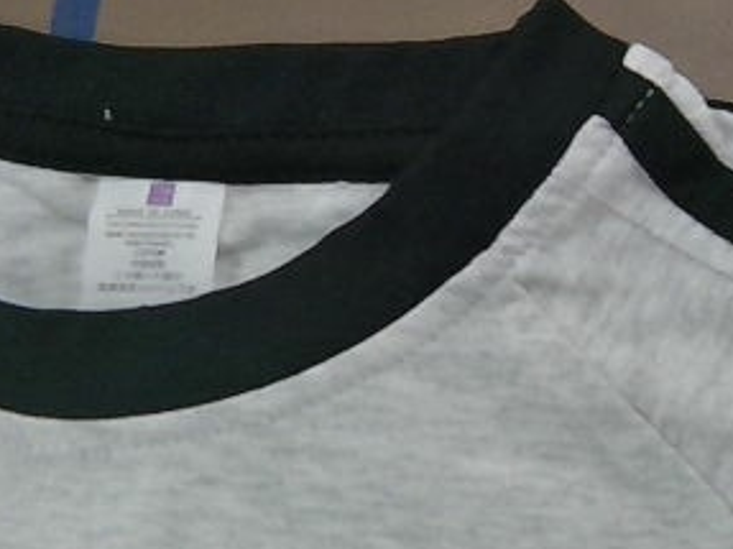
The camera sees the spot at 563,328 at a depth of 21.3 cm.
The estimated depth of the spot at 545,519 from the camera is 20.7 cm.
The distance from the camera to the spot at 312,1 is 23.9 cm.
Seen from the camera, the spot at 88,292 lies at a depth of 23.1 cm.
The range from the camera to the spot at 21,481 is 22.5 cm.
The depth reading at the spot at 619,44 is 21.3 cm.
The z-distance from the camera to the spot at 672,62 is 22.4 cm.
